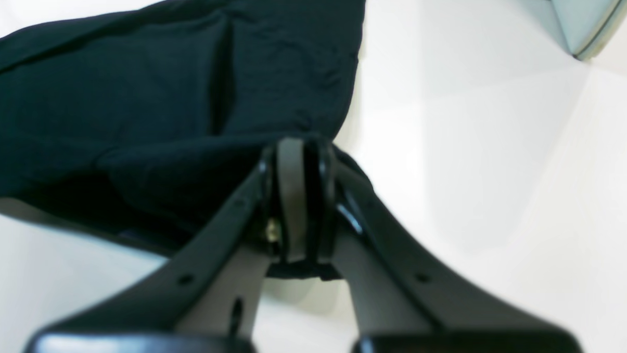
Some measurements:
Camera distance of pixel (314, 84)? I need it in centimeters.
29.1
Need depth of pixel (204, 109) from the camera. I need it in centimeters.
25.7
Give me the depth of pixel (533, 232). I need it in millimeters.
231
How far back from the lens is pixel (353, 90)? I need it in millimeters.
287
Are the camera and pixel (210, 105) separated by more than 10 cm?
Yep.
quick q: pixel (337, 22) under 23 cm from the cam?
Nope.
